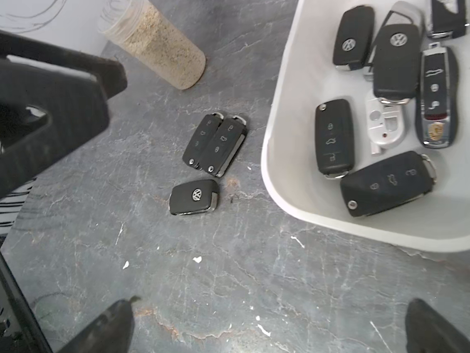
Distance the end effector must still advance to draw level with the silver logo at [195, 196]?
18.5 cm.
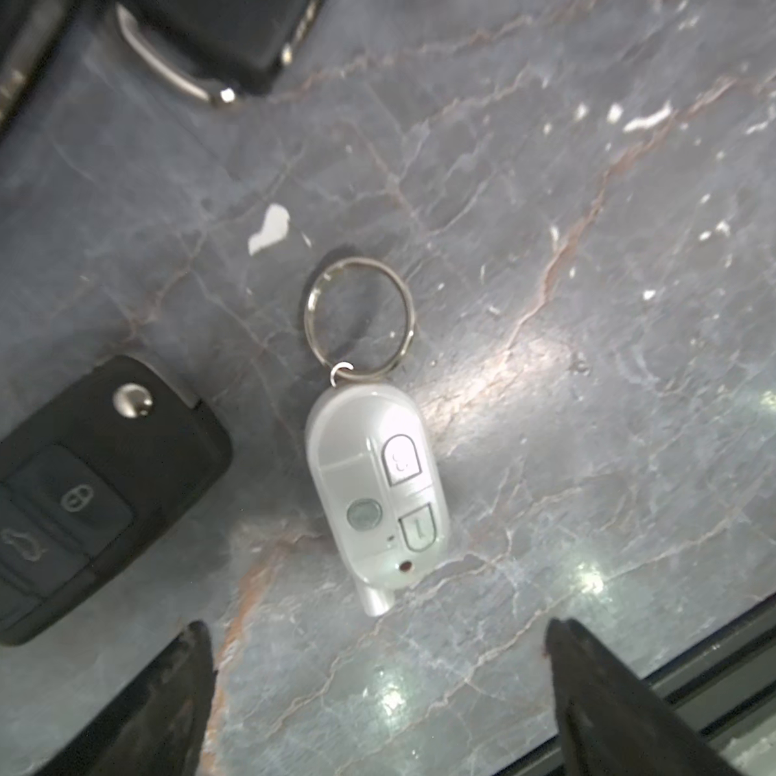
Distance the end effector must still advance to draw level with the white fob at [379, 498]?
2.2 cm.
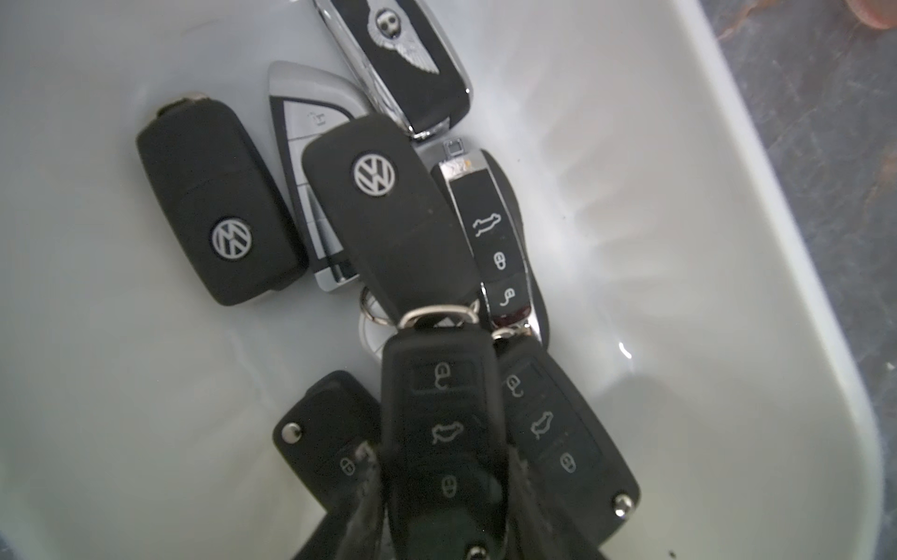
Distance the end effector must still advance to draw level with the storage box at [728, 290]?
2.2 cm.
